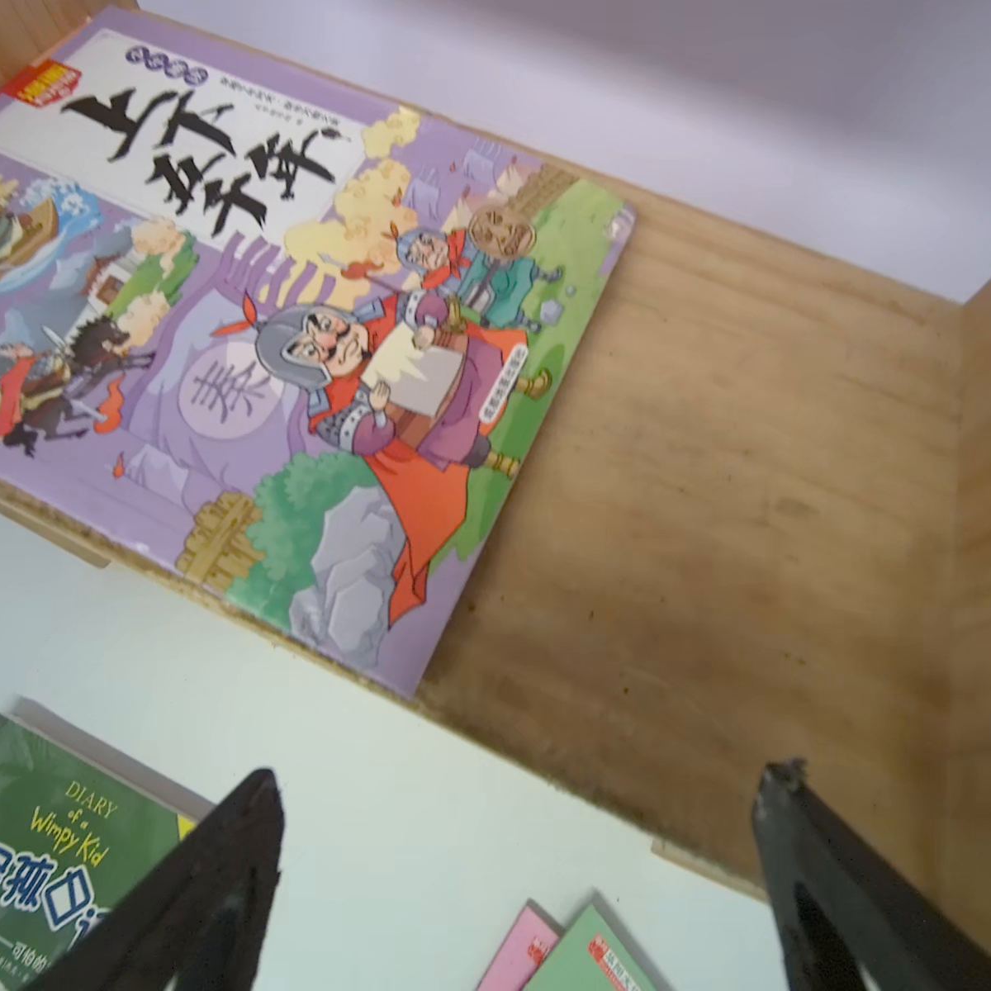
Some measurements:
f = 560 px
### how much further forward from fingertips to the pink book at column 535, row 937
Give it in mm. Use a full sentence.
Projected onto the approach axis, the distance from the fingertips to the pink book at column 535, row 937 comes to 98 mm.

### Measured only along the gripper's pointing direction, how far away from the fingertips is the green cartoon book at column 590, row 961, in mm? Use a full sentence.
The remaining forward travel before the fingers are even with the green cartoon book at column 590, row 961 is 90 mm.

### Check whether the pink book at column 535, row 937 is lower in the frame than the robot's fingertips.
Yes.

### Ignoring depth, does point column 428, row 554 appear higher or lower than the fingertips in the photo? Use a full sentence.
In the photo, point column 428, row 554 appears higher than the fingertips.

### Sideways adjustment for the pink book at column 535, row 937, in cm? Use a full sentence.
The lateral move that lines the hand up with the pink book at column 535, row 937 is 1.1 cm right.

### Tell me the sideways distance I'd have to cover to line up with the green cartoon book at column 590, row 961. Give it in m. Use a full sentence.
To line the gripper up with the green cartoon book at column 590, row 961, it needs to move 0.038 m right.

